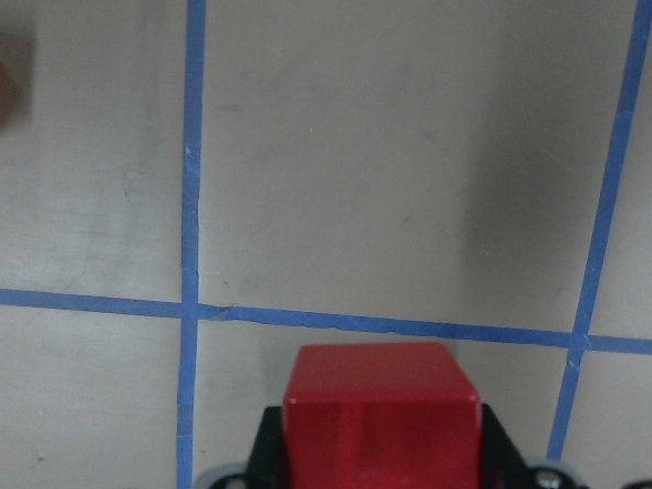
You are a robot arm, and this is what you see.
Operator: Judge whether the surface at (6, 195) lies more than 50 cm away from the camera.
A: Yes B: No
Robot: B
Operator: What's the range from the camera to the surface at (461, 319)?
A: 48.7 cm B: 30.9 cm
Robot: B
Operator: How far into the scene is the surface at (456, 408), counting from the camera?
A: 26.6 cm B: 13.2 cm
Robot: B
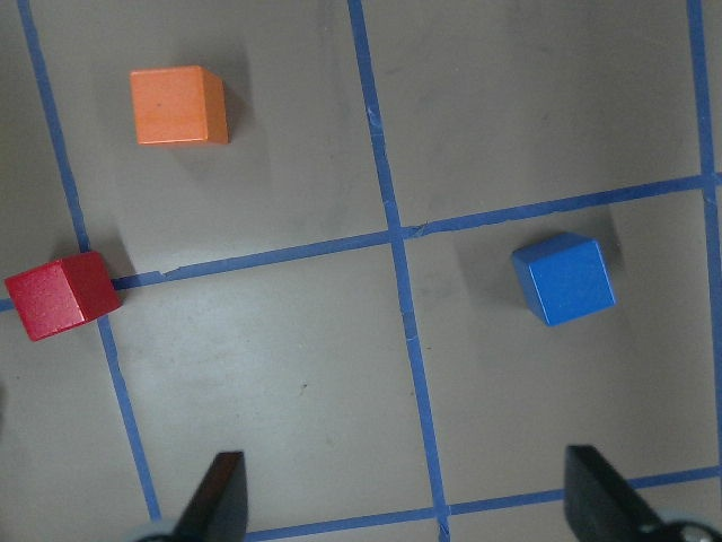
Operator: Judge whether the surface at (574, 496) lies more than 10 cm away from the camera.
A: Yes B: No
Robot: A
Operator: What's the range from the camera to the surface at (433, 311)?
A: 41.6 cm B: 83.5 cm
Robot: A
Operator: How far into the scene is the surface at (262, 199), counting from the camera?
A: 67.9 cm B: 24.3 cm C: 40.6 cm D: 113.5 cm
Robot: C
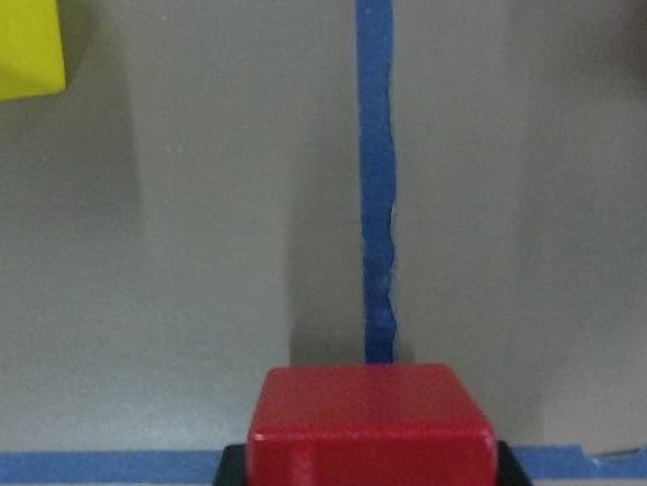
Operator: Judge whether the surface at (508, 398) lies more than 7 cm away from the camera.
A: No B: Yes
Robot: B
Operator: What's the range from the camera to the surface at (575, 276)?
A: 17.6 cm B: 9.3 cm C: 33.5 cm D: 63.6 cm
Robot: A
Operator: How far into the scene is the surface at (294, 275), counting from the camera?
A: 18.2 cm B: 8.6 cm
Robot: A
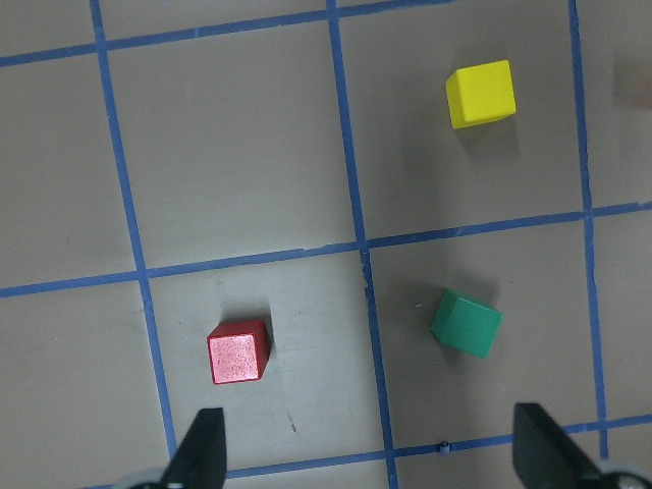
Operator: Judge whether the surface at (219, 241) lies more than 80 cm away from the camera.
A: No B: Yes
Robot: A
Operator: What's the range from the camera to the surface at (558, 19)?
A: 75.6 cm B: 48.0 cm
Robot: B
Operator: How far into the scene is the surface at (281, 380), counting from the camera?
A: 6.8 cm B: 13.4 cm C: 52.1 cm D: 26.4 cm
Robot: C
